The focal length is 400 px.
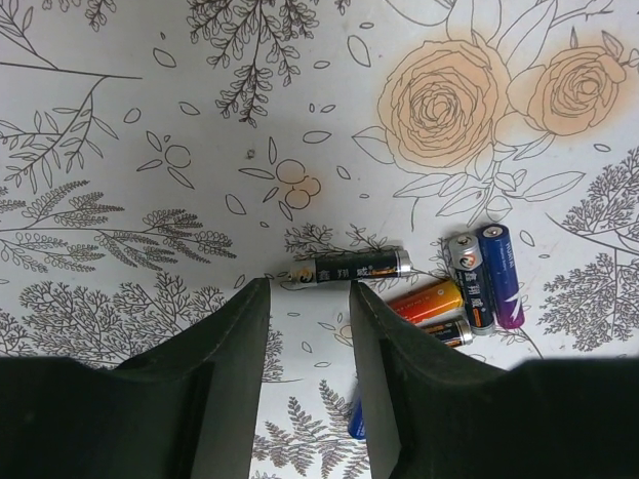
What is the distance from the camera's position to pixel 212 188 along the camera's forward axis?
5.30 inches

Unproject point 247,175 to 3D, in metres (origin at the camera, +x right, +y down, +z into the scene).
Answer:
(-0.024, -0.021, 0.133)

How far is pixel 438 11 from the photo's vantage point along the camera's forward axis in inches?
4.38

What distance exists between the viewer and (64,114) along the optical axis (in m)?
0.122

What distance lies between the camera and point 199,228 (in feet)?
0.465

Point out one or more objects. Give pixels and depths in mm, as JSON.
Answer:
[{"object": "black battery", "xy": [347, 268], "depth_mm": 145}]

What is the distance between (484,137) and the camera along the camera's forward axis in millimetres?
129

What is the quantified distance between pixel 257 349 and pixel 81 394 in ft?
0.290

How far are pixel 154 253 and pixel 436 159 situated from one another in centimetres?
10.5

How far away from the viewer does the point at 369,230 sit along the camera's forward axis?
0.143m

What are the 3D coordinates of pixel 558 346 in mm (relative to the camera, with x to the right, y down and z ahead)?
(102, 46, 172)

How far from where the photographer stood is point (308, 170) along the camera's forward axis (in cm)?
13.3

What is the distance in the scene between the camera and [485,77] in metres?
0.120

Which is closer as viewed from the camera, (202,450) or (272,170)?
(202,450)

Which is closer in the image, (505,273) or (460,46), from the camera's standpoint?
(460,46)

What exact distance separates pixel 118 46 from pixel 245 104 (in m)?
0.039

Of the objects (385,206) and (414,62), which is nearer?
(414,62)

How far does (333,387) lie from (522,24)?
0.501 feet
